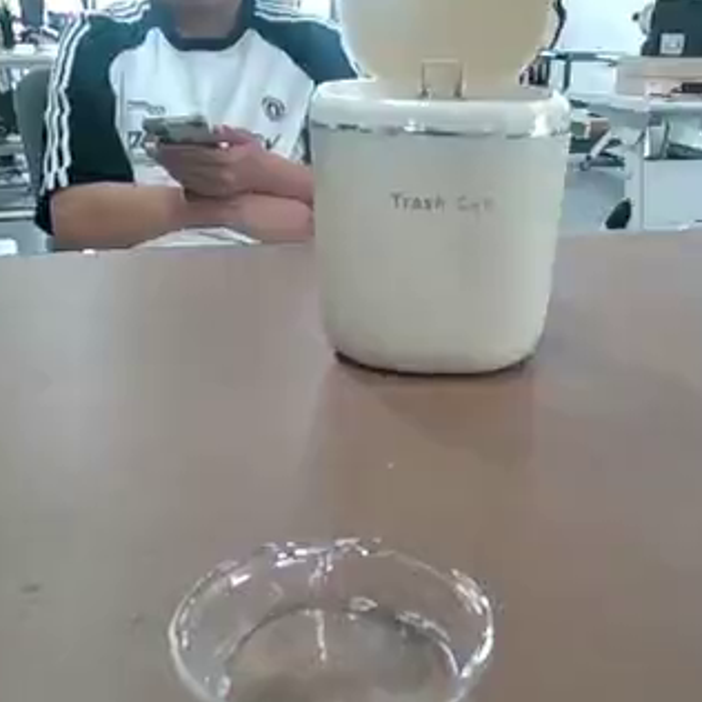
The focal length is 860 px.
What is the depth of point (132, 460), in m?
0.368
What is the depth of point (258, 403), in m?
0.424
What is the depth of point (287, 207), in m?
1.154
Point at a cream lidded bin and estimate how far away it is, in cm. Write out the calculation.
Pixel: (438, 221)
Opposite edges: (312, 155), (567, 155)
Apparent span = 567 - 312 = 255 px
Physical span ~ 12.4 cm
Depth = focal length * physical span / apparent span = 860 * 12.4 / 255 = 41.8 cm
